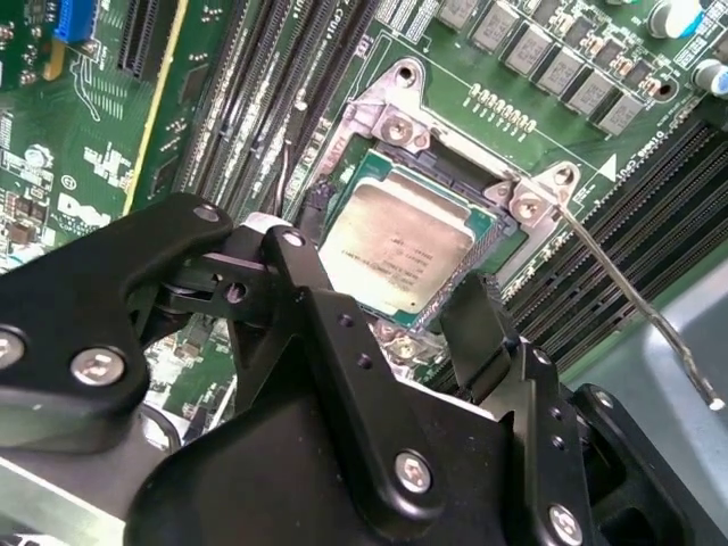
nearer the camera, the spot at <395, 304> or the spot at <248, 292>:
The spot at <248, 292>.
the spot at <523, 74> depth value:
11.6 cm.
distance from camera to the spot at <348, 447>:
6.7 cm.
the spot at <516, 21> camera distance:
10.9 cm.
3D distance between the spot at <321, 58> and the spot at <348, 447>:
10.2 cm.
